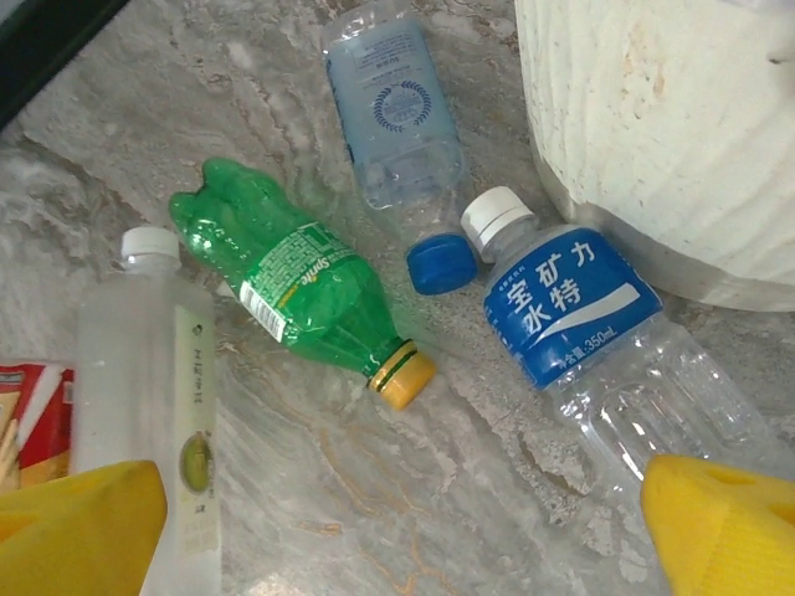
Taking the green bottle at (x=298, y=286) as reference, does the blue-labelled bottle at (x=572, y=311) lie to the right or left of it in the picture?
right
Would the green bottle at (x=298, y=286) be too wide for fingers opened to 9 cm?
no
